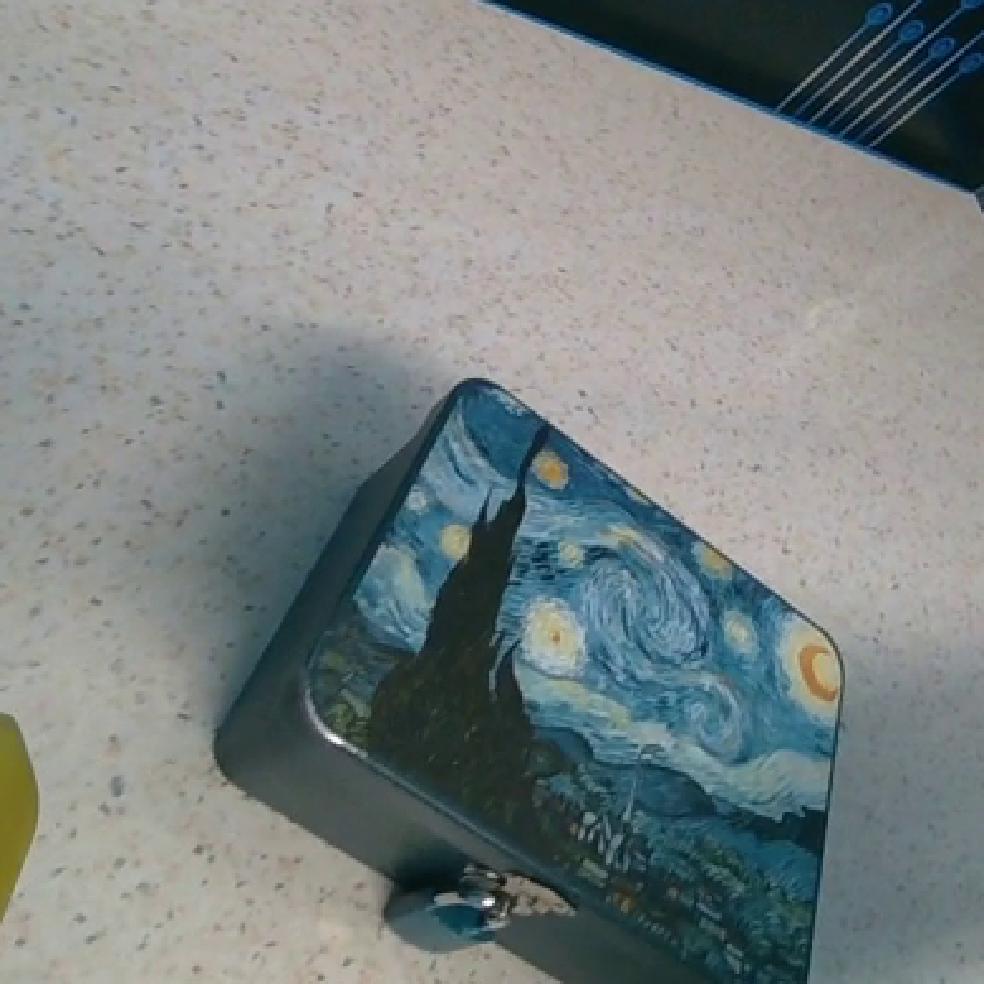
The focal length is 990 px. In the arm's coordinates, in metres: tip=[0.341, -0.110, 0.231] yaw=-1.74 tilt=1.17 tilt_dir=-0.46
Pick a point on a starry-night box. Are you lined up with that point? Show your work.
Starry-night box: pixel (518, 697)
Spot straight below the gripper: (34, 955)
Offset right in the picture ≈ 0.096 m
Offset up in the picture ≈ 0.064 m
Picture right, in the arm's axes = (cos(yaw), sin(yaw)) = (cos(-1.74), sin(-1.74)) = (-0.168, -0.986)
Picture up, in the arm's axes = (-sin(yaw), cos(yaw)) = (0.986, -0.168)
Move = offset right × picture right + offset up × picture up = 0.096 × (-0.168, -0.986) + 0.064 × (0.986, -0.168) = (0.047, -0.105) m
Target = tip + move = (0.341, -0.110) + (0.047, -0.105) = (0.388, -0.215) m
Distance to move = √(0.047² + (-0.105)²) = 0.115 m
Lined up (within 0.02 m)? 0.115 ≥ 0.02, so no
